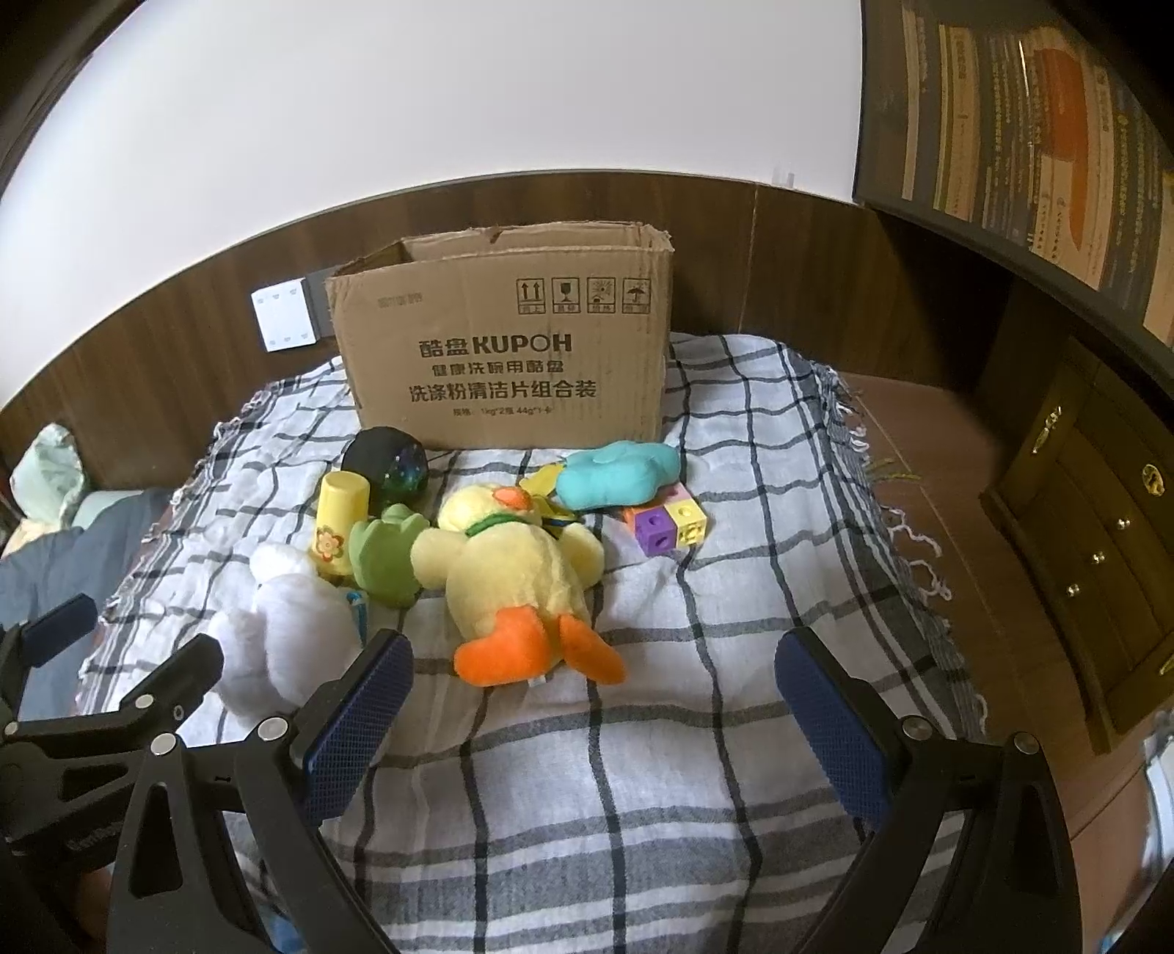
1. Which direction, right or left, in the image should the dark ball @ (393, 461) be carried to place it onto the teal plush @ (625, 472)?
right
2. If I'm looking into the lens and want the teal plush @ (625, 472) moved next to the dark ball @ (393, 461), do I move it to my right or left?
right
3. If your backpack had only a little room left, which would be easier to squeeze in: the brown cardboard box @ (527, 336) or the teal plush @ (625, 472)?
the teal plush
